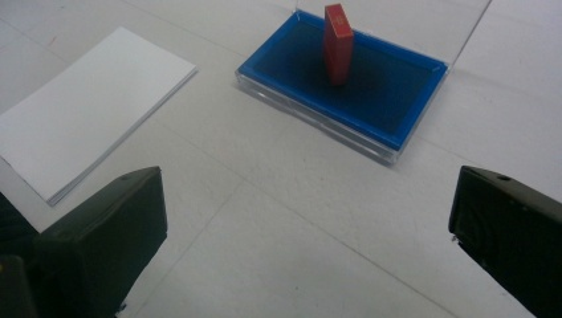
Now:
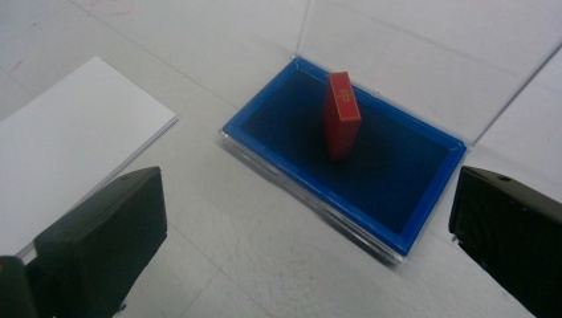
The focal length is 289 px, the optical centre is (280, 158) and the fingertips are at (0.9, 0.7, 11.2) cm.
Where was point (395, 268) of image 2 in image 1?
[392, 167]
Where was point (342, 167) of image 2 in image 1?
[342, 90]
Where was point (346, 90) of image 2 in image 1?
[340, 16]
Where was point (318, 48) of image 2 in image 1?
[315, 5]
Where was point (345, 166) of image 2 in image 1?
[344, 89]
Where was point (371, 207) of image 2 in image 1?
[368, 117]
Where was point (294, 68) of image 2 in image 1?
[296, 19]
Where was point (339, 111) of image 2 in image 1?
[335, 30]
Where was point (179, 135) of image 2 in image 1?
[200, 83]
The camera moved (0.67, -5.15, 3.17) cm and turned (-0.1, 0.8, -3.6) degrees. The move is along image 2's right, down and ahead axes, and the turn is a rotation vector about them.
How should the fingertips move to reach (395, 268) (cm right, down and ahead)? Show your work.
Match in image 1: (392, 167)
Lens distortion: small
Without the rotation = (392, 167) rotated by (0.1, -0.8, 3.6) degrees = (387, 173)
Shift in y = 173 - 268 = -95 px
Pixels from centre = 173 - 158 = 15 px
Depth = (focal length × move down - pixels from centre × move ahead) / shift = (289 × (-5.15) - 15 × 3.17) / (-95) = (-1488.35 - 47.55) / (-95) = -1535.9 / (-95) = 16.2 cm
Right of the camera = (x - centre x) × depth / focal length = (395 - 280) × 16.2 / 289 = 6.4 cm
Down from the camera = (y - centre y) × depth / focal length = (268 - 158) × 16.2 / 289 = 6.2 cm
Offset = (right, down, depth) - fingertips = (6.4, 6.2, 16.2) - (0.9, 0.7, 11.2) = (5.5, 5.5, 5.0) cm
If I closed now, would that point be between the fingertips? no
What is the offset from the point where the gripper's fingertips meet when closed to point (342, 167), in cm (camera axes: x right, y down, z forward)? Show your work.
Match in image 1: (342, 90)
Lens distortion: small
Without the rotation = (342, 90) rotated by (0.1, -0.8, 3.6) degrees = (342, 94)
Shift in y = 94 - 167 = -73 px
Pixels from centre = 94 - 158 = -64 px
Depth = (focal length × move down - pixels from centre × move ahead) / shift = (289 × (-5.15) - (-64) × 3.17) / (-73) = (-1488.35 - (-202.88)) / (-73) = -1285.47 / (-73) = 17.6 cm
Right of the camera = (x - centre x) × depth / focal length = (342 - 280) × 17.6 / 289 = 3.8 cm
Down from the camera = (y - centre y) × depth / focal length = (167 - 158) × 17.6 / 289 = 0.5 cm
Offset = (right, down, depth) - fingertips = (3.8, 0.5, 17.6) - (0.9, 0.7, 11.2) = (2.9, -0.2, 6.4) cm
If I closed now, would that point be between the fingertips? no
